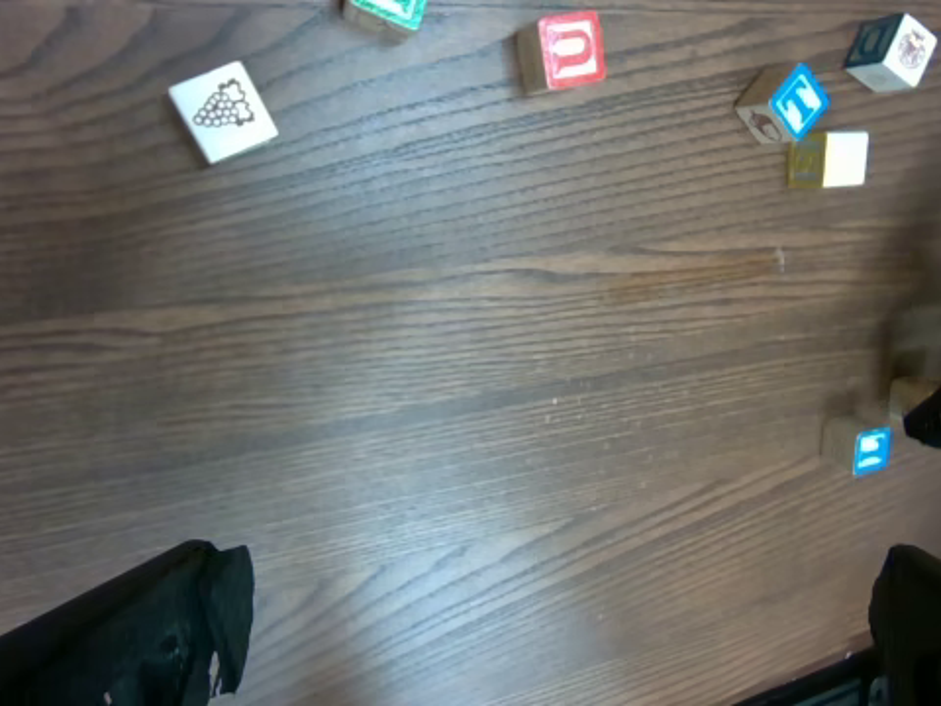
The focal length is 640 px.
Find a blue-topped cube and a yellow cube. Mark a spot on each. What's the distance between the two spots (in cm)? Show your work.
Blue-topped cube: pixel (783, 100), depth ≈ 33.8 cm
Yellow cube: pixel (828, 165), depth ≈ 35.9 cm
Offset across the image ≈ 4.4 cm
Depth offset = 35.9 - 33.8 = 2.1 cm
Straight-line distance = √(offset across the image² + depth offset²) = √(4.4² + 2.1²) = 4.9 cm
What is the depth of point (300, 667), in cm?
35.9
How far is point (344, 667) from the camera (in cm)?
36.9
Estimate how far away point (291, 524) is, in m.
0.34
